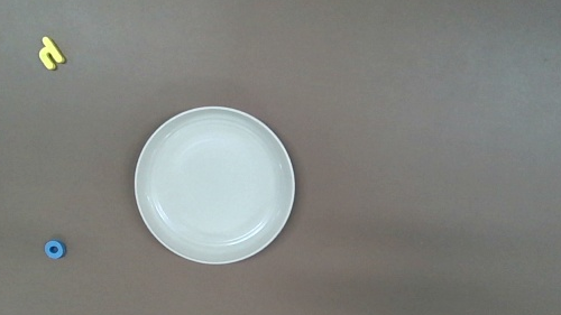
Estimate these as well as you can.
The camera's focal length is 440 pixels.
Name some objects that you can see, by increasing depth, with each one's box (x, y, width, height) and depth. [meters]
1. white plate: [135, 106, 160, 157], 0.556 m
2. blue ring: [45, 240, 21, 19], 0.585 m

